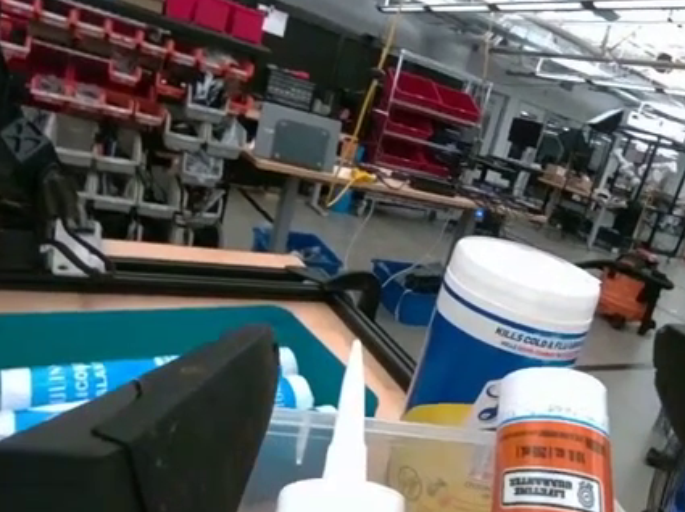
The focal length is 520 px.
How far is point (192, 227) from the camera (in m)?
2.178
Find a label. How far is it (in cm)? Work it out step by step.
Location: (553, 467)
Opposite edges: (495, 474), (611, 474)
Apparent size = 611 - 495 = 116 px
Physical size ≈ 4.4 cm
Distance from the camera = focal length × physical size / apparent size = 520 × 4.4 / 116 = 19.7 cm
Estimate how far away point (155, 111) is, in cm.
198.8
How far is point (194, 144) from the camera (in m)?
2.005
